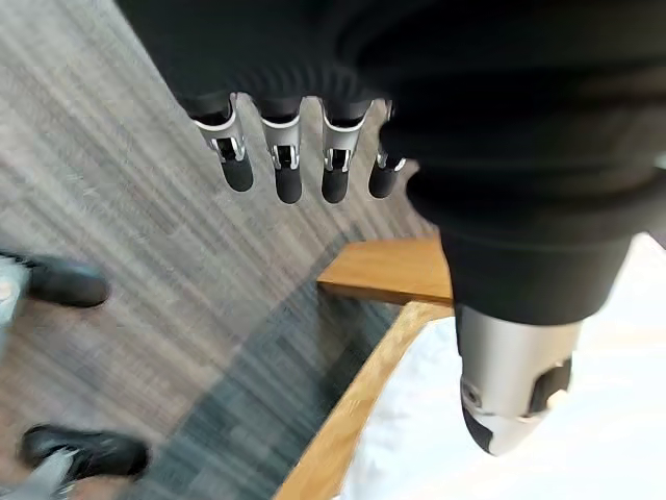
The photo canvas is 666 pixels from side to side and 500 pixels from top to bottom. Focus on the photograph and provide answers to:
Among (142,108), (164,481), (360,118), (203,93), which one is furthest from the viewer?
(164,481)

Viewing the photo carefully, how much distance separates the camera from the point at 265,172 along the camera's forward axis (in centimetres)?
71.0

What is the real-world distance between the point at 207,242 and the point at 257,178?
0.173 metres

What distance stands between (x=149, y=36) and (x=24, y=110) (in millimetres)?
608

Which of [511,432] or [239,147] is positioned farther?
[239,147]

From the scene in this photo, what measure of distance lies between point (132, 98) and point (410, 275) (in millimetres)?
582

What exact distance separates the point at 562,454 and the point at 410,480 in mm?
139

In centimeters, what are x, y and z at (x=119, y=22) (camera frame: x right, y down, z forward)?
(-35.9, -40.0, 52.5)

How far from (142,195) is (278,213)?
0.266 m

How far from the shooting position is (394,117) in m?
0.063

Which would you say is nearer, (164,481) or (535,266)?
(535,266)

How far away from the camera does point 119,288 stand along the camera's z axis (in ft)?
1.836

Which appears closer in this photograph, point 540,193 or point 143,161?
point 540,193

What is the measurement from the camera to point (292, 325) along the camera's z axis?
2.602 ft

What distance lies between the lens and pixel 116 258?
554 mm

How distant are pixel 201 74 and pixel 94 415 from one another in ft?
2.230

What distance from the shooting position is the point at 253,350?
2.394ft

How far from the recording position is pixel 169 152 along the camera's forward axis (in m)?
0.589

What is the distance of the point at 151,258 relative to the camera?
587 mm

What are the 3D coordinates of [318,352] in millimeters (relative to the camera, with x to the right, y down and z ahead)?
(-56, 220, 852)

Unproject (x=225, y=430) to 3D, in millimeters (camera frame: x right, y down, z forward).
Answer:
(-248, 350, 707)

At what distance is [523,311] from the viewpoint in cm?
6.7

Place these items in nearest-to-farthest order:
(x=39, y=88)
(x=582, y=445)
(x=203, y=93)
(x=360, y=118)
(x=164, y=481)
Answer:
(x=203, y=93)
(x=360, y=118)
(x=582, y=445)
(x=39, y=88)
(x=164, y=481)
